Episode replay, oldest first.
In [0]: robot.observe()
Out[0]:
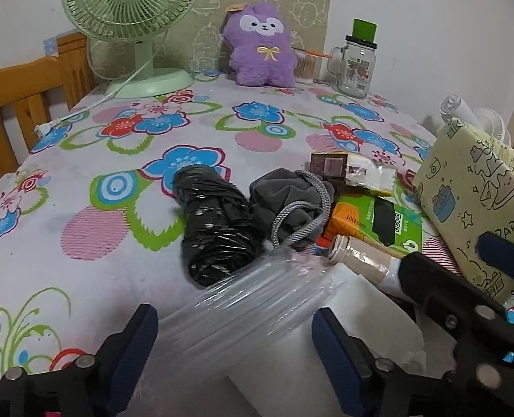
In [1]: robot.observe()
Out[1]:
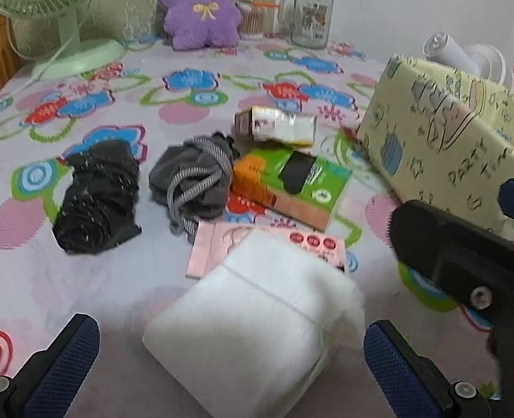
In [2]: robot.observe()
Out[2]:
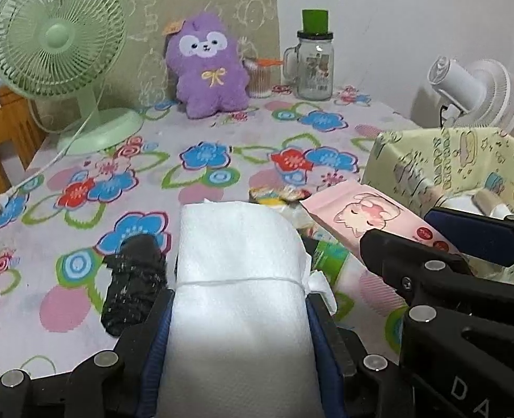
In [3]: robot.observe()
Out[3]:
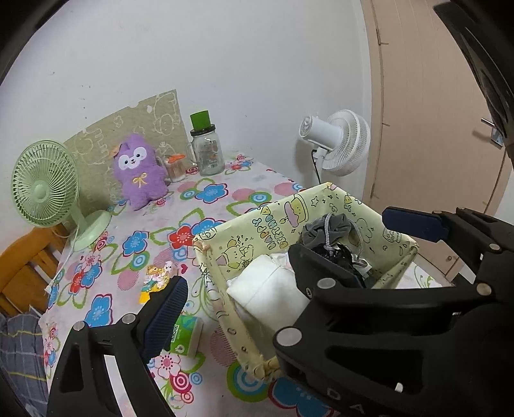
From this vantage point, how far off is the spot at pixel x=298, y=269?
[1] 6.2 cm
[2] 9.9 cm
[2]
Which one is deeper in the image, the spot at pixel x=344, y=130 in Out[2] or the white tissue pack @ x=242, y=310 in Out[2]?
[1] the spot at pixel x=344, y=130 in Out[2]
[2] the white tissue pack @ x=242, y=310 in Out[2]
[1]
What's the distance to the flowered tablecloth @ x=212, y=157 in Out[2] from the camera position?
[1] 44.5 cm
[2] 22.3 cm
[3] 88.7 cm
[1]
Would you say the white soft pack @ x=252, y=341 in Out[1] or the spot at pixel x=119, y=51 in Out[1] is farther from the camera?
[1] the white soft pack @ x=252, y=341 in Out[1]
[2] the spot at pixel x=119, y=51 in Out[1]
[2]
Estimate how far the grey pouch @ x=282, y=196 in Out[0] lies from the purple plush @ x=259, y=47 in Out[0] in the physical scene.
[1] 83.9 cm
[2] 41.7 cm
[2]
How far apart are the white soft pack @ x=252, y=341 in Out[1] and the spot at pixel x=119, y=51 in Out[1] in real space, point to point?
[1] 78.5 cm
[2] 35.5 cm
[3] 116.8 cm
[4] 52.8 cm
[4]
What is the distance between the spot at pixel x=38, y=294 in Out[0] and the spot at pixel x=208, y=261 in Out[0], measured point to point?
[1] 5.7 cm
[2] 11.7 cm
[2]
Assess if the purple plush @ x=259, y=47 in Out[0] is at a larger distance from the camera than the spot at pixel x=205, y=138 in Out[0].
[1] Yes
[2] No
[1]
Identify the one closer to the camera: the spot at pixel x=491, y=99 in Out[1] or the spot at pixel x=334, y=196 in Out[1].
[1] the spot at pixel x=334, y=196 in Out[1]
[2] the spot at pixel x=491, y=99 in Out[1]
[1]
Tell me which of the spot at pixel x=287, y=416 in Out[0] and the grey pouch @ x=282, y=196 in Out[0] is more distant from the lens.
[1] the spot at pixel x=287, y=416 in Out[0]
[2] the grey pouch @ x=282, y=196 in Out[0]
[2]
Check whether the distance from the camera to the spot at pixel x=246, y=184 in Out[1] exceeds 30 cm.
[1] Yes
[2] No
[2]
